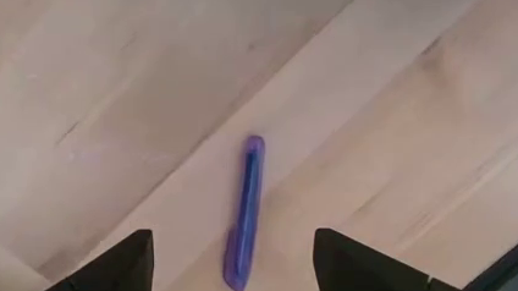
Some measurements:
How much do the fingers need to go left or right to get in line with the purple marker at column 243, row 213? I need it in mm. Roughly is fine.
Answer: Close to 12mm to the right.
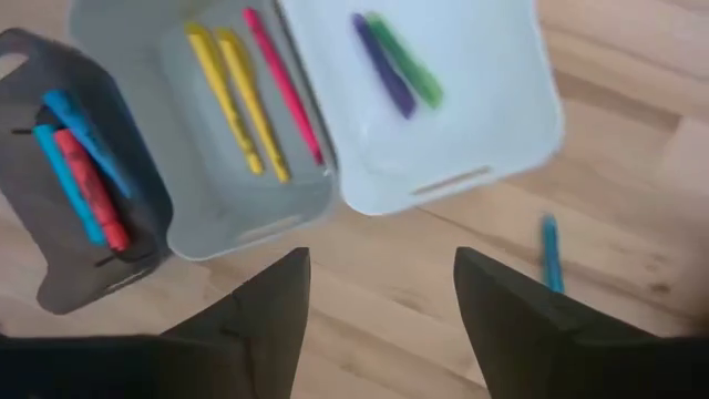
How much do the fingers need to go left or right to get in line with the green marker at column 410, row 69? I need it in mm. Roughly is fine.
Answer: Close to 35mm to the right.
